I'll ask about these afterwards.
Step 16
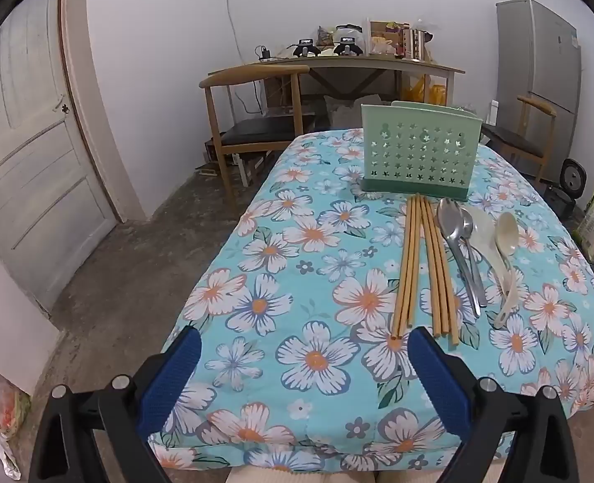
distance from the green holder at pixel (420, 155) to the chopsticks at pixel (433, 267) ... 189 mm
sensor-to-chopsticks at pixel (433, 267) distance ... 248 mm
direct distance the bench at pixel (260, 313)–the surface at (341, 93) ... 2094 mm
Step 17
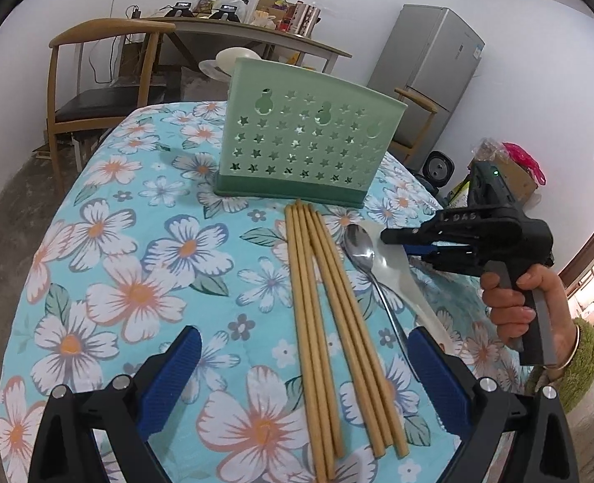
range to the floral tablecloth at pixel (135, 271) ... 153 mm
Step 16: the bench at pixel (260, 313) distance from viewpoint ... 233 mm
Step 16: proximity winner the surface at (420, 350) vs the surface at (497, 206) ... the surface at (420, 350)
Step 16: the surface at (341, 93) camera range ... 1826 mm
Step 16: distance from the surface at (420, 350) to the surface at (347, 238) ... 219 mm
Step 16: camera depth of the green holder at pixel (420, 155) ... 342 mm
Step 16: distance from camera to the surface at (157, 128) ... 1358 mm
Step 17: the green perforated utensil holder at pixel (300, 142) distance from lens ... 245 mm
